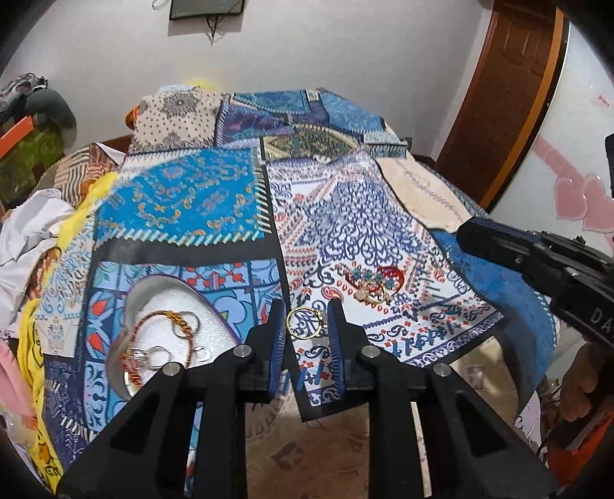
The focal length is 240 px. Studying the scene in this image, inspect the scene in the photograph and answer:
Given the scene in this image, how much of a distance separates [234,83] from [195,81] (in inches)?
9.28

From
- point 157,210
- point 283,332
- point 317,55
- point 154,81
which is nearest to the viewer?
point 283,332

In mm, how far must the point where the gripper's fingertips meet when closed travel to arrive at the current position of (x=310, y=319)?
23

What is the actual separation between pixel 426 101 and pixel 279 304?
83.30 inches

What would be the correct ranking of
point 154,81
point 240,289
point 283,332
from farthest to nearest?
point 154,81 > point 240,289 > point 283,332

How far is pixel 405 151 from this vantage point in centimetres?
58.2

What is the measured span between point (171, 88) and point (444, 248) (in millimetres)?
740

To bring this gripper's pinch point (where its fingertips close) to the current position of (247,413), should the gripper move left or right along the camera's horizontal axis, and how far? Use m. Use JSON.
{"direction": "left", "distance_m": 0.038}

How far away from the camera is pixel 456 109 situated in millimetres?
1558

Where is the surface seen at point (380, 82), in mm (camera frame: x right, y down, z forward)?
(515, -1170, 1318)

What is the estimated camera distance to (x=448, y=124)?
5.581 feet

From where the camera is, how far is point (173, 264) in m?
0.197

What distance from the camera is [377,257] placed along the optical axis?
0.192 meters

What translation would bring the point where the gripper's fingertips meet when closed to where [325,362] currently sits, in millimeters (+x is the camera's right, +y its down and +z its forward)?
(11, 32, -5)

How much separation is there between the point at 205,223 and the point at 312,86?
143.3 centimetres

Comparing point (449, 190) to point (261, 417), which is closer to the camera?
point (261, 417)

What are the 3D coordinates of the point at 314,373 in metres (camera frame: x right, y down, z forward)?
(0.004, 0.071, 0.119)

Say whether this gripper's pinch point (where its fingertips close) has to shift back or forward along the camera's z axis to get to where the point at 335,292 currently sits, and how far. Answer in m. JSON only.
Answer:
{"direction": "forward", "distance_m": 0.035}

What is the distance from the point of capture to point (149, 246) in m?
0.197

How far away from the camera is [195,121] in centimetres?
45.2

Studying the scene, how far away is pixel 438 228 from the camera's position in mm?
246

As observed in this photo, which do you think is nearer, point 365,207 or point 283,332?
point 283,332

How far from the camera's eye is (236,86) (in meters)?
1.114

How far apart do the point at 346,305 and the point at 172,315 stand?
123 millimetres

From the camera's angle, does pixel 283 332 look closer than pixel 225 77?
Yes

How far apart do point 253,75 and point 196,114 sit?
36.69 inches

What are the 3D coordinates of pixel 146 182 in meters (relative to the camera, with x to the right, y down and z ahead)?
(-0.207, -0.083, 0.242)
